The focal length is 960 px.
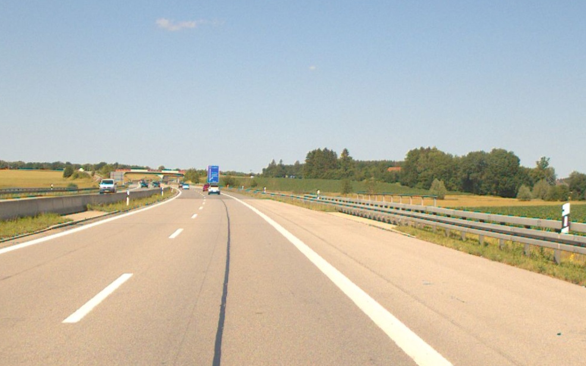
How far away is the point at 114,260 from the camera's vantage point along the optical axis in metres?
19.5

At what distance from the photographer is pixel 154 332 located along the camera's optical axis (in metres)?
10.0

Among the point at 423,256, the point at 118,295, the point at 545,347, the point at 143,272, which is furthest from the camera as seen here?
the point at 423,256

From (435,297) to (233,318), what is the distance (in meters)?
3.50

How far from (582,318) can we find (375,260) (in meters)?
8.94

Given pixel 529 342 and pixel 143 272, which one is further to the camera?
pixel 143 272

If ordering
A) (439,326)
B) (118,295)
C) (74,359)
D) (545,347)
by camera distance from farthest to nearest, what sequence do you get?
(118,295)
(439,326)
(545,347)
(74,359)

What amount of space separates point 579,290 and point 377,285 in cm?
306

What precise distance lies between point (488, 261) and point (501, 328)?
31.0 ft

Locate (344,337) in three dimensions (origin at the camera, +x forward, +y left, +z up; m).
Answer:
(9.80, -0.52, -1.50)

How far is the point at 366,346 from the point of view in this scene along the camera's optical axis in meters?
9.31

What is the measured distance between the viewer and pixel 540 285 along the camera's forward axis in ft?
50.5

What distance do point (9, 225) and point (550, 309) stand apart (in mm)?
22277

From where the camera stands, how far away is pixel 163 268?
17.9 m

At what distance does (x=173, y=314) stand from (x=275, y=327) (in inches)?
64.1

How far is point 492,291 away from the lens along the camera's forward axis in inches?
565

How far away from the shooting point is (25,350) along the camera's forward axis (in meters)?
8.93

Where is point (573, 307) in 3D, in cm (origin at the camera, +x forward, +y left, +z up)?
(1243, -359, -153)

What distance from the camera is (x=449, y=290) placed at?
1440cm

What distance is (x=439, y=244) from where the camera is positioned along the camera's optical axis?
25.8 metres

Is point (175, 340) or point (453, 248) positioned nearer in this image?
point (175, 340)

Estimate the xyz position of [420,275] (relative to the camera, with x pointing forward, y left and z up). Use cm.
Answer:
(1690, -224, -155)
